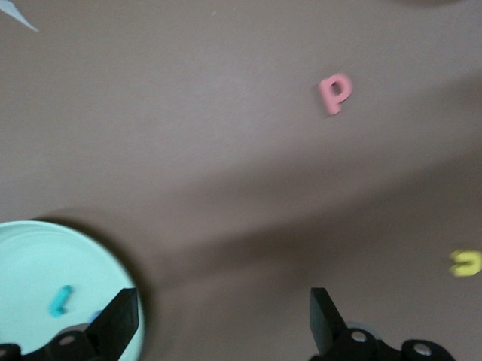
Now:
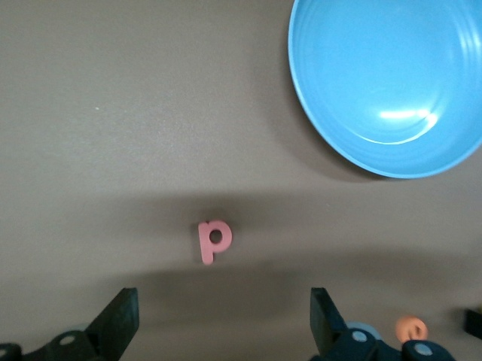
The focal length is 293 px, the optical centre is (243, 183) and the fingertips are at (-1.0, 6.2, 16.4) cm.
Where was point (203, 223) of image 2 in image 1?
[323, 81]
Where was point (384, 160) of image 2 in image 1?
out of view
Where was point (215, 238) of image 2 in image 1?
[335, 90]
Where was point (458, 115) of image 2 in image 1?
out of view
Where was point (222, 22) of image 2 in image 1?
out of view
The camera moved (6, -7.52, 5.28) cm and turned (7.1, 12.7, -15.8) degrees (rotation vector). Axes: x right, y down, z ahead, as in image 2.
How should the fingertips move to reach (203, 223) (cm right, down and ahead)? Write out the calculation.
Same point in image 1: (323, 81)
Lens distortion: small
Corrected for the turn = (323, 81) rotated by (-7.1, -12.7, 15.8) degrees = (273, 138)
Shift in y = 138 - 223 = -85 px
Pixels from centre = 138 - 183 = -45 px
Depth = (focal length × move down - pixels from centre × move ahead) / shift = (293 × (-7.52) - (-45) × 5.28) / (-85) = (-2203.36 - (-237.6)) / (-85) = -1965.76 / (-85) = 23.1 cm
Right of the camera = (x - centre x) × depth / focal length = (203 - 243) × 23.1 / 293 = -3.2 cm
Down from the camera = (y - centre y) × depth / focal length = (223 - 183) × 23.1 / 293 = 3.2 cm
From the fingertips = (right, down, depth) - fingertips = (-3.2, 3.2, 23.1) - (-1.0, 6.2, 16.4) = (-2.2, -3.0, 6.7) cm
Between the fingers? no
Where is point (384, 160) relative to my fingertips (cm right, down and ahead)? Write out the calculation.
Same point in image 1: out of view, so can't triangulate
Estimated depth ≈ 24.2 cm
Right of the camera ≈ 11.8 cm
Down from the camera ≈ -1.9 cm
From the fingertips = (right, down, depth) - fingertips = (11.8, -1.9, 24.2) - (-1.0, 6.2, 16.4) = (12.8, -8.1, 7.8) cm
Between the fingers? no
